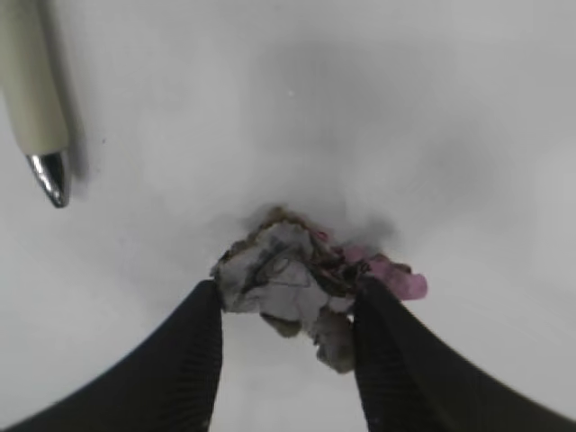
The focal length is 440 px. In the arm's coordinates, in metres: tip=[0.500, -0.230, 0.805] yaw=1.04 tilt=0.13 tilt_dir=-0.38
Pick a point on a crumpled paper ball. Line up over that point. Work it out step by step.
Crumpled paper ball: at (288, 269)
Spot straight below the gripper: (285, 291)
Gap right in the picture ≈ 0.001 m
Gap up in the picture ≈ 0.011 m
Picture right, in the arm's axes = (cos(yaw), sin(yaw)) = (cos(1.04), sin(1.04)) = (0.506, 0.862)
Picture up, in the arm's axes = (-sin(yaw), cos(yaw)) = (-0.862, 0.506)
Move = gap right · picture right + gap up · picture up = 0.001 · (0.506, 0.862) + 0.011 · (-0.862, 0.506) = (-0.009, 0.006) m
Goal = tip + move = (0.500, -0.230) + (-0.009, 0.006) = (0.491, -0.224) m
Distance to move = √((-0.009)² + 0.006²) = 0.011 m
Lined up to begin with (within 0.02 m)? 0.011 < 0.02, so yes
